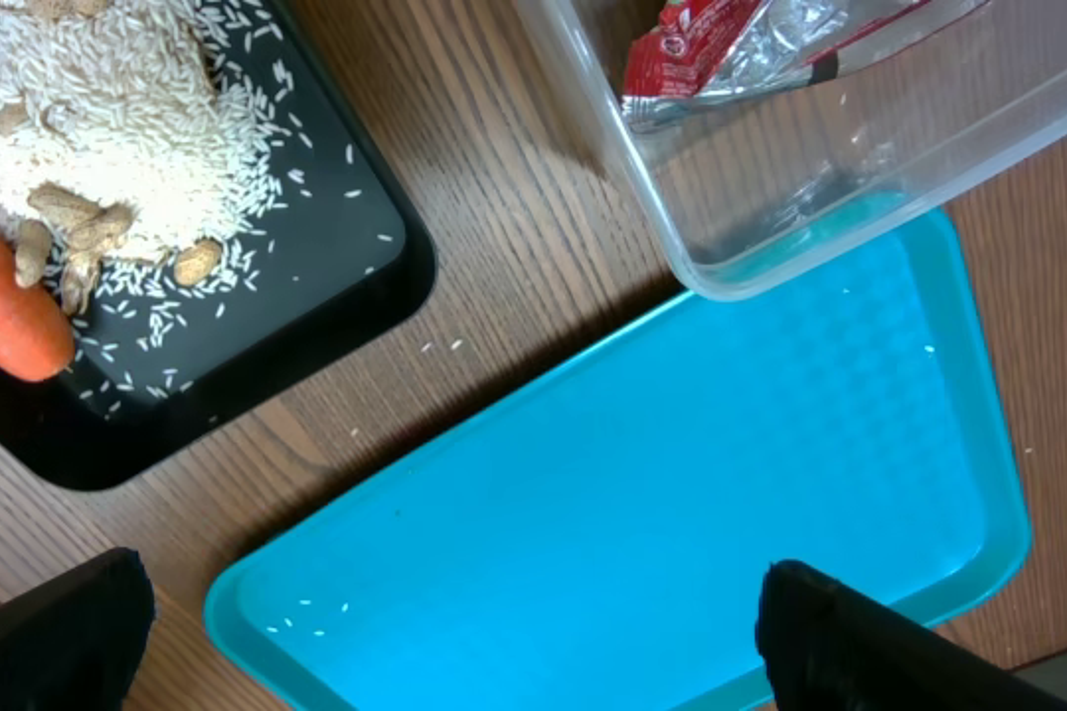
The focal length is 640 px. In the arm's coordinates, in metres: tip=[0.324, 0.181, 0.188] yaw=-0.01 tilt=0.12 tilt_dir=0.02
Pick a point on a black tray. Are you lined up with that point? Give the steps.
Black tray: pixel (289, 324)
Where the gripper would land: (397, 235)
Error right in the picture ≈ -0.049 m
Error up in the picture ≈ -0.039 m
Picture right, in the arm's axes = (cos(yaw), sin(yaw)) = (cos(-0.01), sin(-0.01)) = (1.000, -0.010)
Picture up, in the arm's axes = (-sin(yaw), cos(yaw)) = (0.010, 1.000)
Move = error right · picture right + error up · picture up = -0.049 · (1.000, -0.010) + (-0.039) · (0.010, 1.000) = (-0.049, -0.039) m
New position = tip + move = (0.324, 0.181) + (-0.049, -0.039) = (0.275, 0.142) m
Length of the move = √((-0.049)² + (-0.039)²) = 0.063 m
Lined up (within 0.02 m)? 0.063 ≥ 0.02, so no
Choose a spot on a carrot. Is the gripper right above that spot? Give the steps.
Carrot: pixel (12, 322)
Where the gripper would land: (397, 235)
Error right in the picture ≈ -0.147 m
Error up in the picture ≈ -0.022 m
Picture right, in the arm's axes = (cos(yaw), sin(yaw)) = (cos(-0.01), sin(-0.01)) = (1.000, -0.010)
Picture up, in the arm's axes = (-sin(yaw), cos(yaw)) = (0.010, 1.000)
Move = error right · picture right + error up · picture up = -0.147 · (1.000, -0.010) + (-0.022) · (0.010, 1.000) = (-0.147, -0.021) m
New position = tip + move = (0.324, 0.181) + (-0.147, -0.021) = (0.177, 0.160) m
Length of the move = √((-0.147)² + (-0.021)²) = 0.148 m
Lined up (within 0.02 m)? 0.148 ≥ 0.02, so no
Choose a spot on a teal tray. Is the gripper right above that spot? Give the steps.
Teal tray: pixel (526, 575)
Where the gripper would land: (397, 235)
Error right in the picture ≈ 0.067 m
Error up in the picture ≈ -0.199 m
Picture right, in the arm's axes = (cos(yaw), sin(yaw)) = (cos(-0.01), sin(-0.01)) = (1.000, -0.010)
Picture up, in the arm's axes = (-sin(yaw), cos(yaw)) = (0.010, 1.000)
Move = error right · picture right + error up · picture up = 0.067 · (1.000, -0.010) + (-0.199) · (0.010, 1.000) = (0.065, -0.200) m
New position = tip + move = (0.324, 0.181) + (0.065, -0.200) = (0.389, -0.019) m
Length of the move = √(0.065² + (-0.200)²) = 0.210 m
Lined up (within 0.02 m)? 0.210 ≥ 0.02, so no
